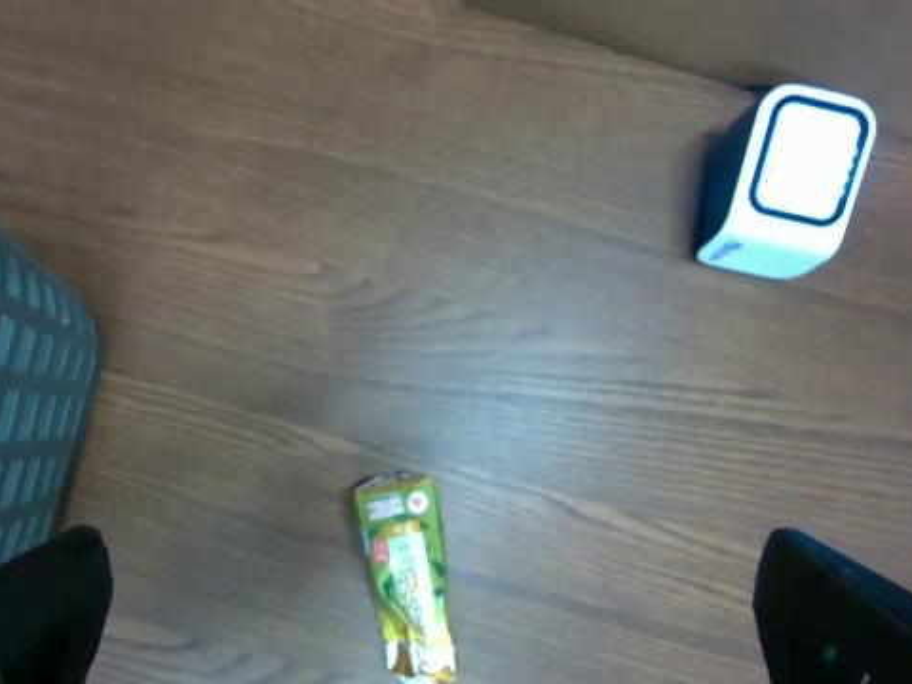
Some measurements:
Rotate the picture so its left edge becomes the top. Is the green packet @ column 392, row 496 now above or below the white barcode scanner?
Above
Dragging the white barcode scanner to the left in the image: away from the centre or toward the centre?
Toward the centre
